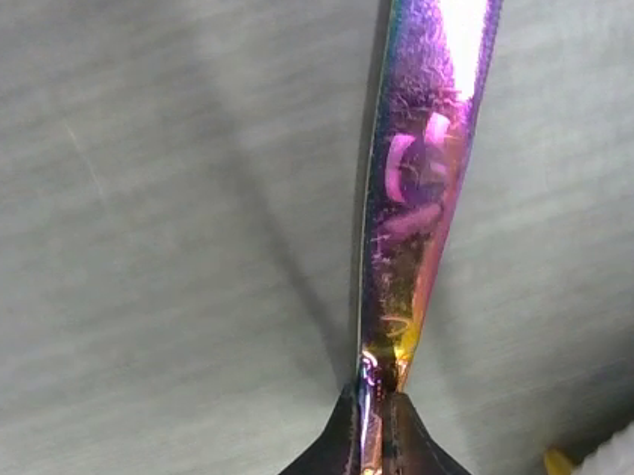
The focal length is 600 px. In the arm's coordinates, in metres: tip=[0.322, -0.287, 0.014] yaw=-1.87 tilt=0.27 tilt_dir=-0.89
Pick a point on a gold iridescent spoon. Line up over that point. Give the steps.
Gold iridescent spoon: at (444, 12)
Spot straight below the gripper: (375, 391)
Gap right in the image ≈ 0.011 m
Gap up in the image ≈ 0.087 m
Image right, in the arm's axes = (cos(yaw), sin(yaw)) = (cos(-1.87), sin(-1.87)) = (-0.295, -0.956)
Image up, in the arm's axes = (-sin(yaw), cos(yaw)) = (0.956, -0.295)
Move = gap right × image right + gap up × image up = 0.011 × (-0.295, -0.956) + 0.087 × (0.956, -0.295) = (0.080, -0.036) m
New position = tip + move = (0.322, -0.287) + (0.080, -0.036) = (0.402, -0.323) m
Distance to move = √(0.080² + (-0.036)²) = 0.088 m
Lined up before the move (within 0.02 m)? 0.088 ≥ 0.02, so no
